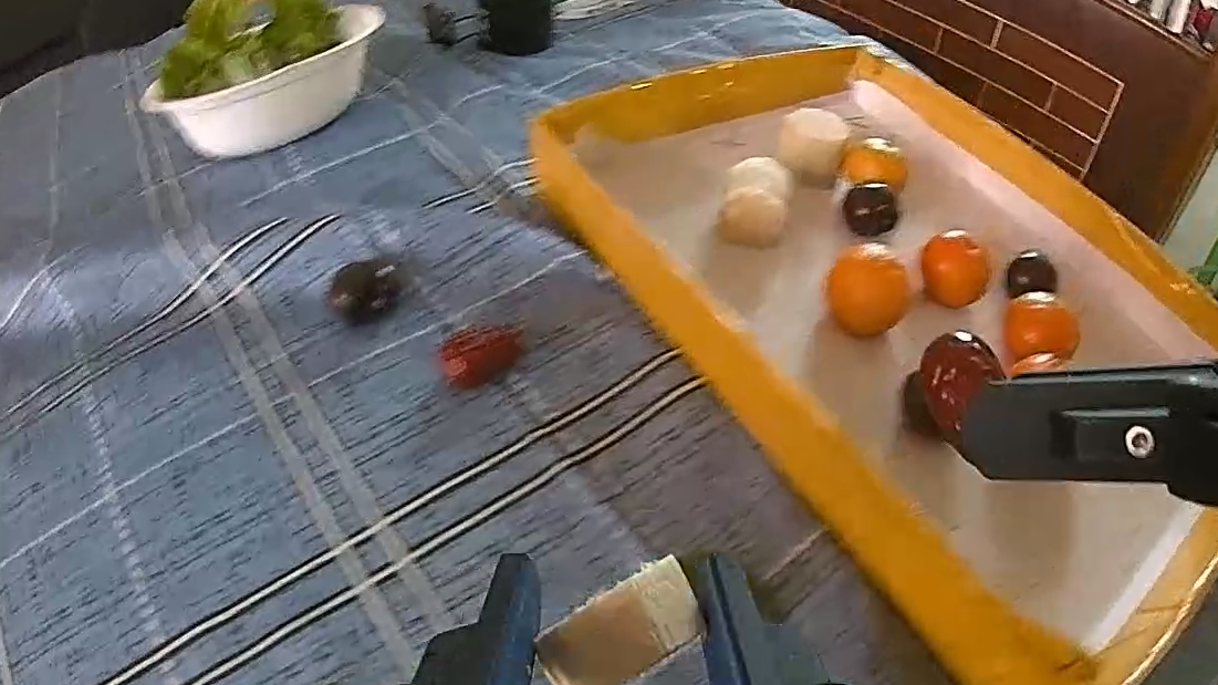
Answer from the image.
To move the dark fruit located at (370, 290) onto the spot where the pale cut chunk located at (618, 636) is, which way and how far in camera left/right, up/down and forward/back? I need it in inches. 3.9 inches right, 3.2 inches down, 5.8 inches back
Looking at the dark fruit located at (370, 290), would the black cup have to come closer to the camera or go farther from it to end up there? closer
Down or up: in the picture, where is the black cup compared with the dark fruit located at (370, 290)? up
